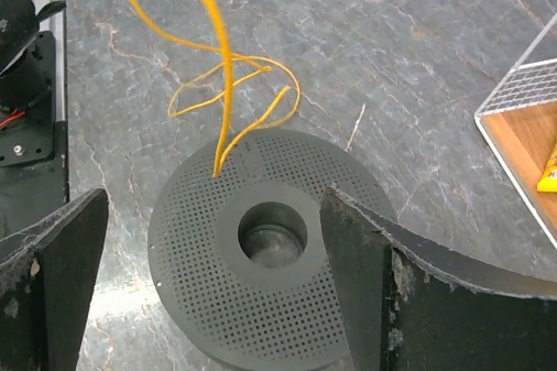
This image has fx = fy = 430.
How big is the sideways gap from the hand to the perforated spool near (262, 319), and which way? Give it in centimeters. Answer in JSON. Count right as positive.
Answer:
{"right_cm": 3.5}
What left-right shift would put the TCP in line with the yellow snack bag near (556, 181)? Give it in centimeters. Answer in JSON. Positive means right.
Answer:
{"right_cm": 31.2}
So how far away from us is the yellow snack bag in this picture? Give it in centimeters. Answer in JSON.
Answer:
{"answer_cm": 38.7}
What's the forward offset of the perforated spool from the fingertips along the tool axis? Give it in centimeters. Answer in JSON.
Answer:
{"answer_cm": 2.1}
